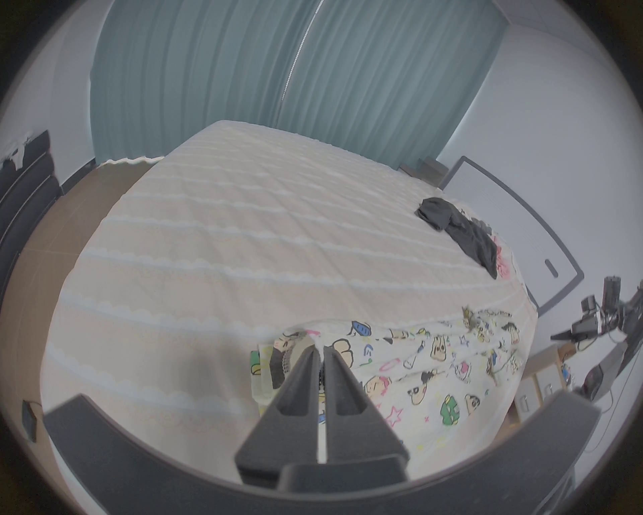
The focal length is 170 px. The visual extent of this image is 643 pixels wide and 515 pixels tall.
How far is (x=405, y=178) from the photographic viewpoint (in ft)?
3.71

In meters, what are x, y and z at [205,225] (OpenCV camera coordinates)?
(-0.185, -0.051, 0.244)

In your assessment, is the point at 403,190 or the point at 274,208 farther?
the point at 403,190

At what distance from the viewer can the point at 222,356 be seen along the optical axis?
0.465ft

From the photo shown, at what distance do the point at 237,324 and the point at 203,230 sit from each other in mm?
162

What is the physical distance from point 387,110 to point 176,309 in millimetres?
1779

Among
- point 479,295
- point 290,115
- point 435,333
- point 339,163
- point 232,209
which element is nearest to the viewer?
point 435,333

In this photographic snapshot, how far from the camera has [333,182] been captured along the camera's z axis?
0.53 meters

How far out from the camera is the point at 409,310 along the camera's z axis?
272 mm

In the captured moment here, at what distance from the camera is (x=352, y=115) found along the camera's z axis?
114.2 cm

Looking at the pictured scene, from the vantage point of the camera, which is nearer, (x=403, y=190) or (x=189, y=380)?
(x=189, y=380)

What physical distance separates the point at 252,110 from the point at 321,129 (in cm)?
55.5

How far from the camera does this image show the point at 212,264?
20.5cm

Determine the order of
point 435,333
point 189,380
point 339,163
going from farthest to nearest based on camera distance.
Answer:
point 339,163
point 435,333
point 189,380

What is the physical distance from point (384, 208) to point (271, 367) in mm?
547

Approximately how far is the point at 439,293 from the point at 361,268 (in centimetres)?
20.8

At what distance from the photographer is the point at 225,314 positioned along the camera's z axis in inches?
6.75

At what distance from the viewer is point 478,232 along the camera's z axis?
60.9 centimetres

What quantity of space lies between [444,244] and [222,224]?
685 mm

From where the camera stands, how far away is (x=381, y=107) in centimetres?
110.6

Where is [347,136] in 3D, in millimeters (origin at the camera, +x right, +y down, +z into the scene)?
(223, -1021, 1280)

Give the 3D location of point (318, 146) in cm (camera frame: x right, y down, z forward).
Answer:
(-1.4, -62.3, 86.9)

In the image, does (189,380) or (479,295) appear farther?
(479,295)
